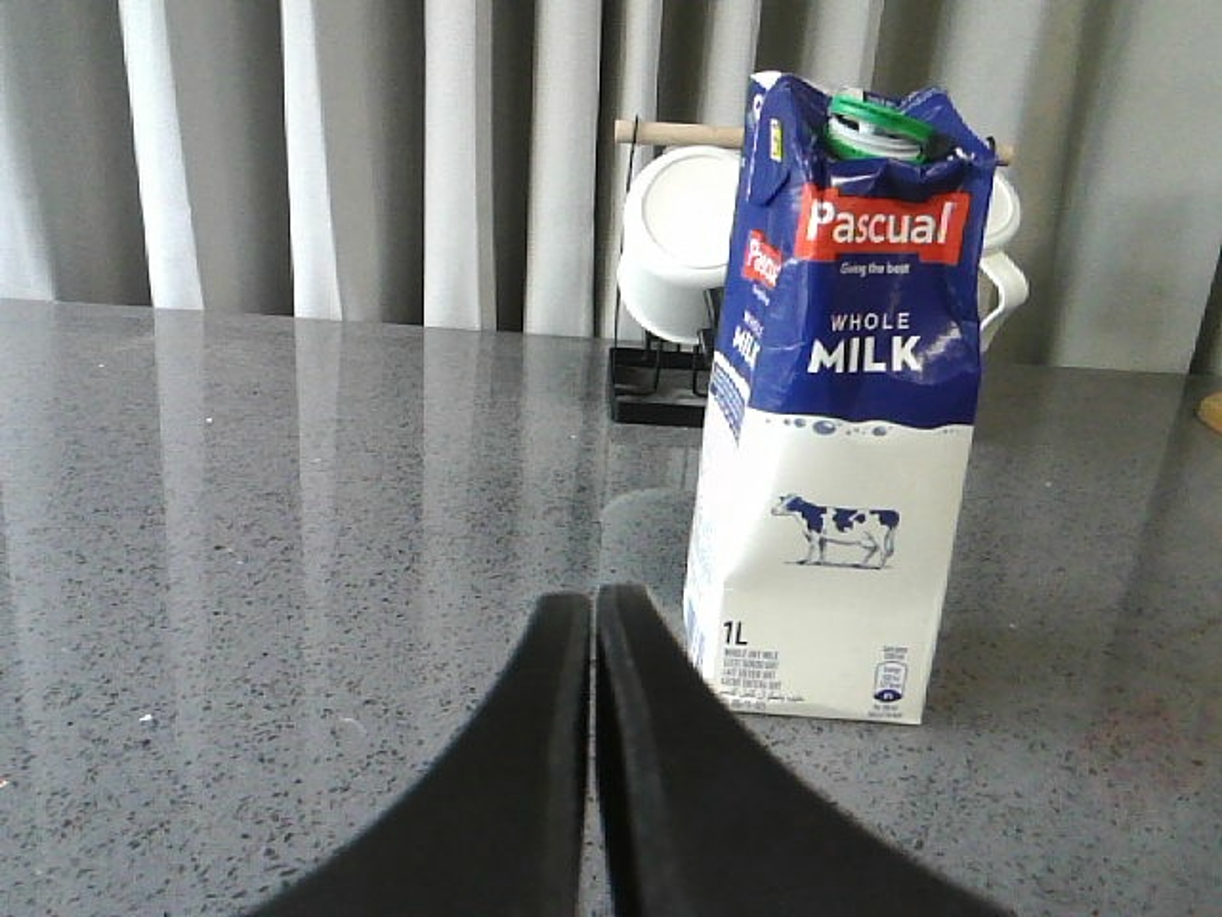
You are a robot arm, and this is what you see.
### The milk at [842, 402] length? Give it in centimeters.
19.3 cm

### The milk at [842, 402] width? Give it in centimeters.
9.1 cm

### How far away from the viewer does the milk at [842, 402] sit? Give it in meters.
0.267 m

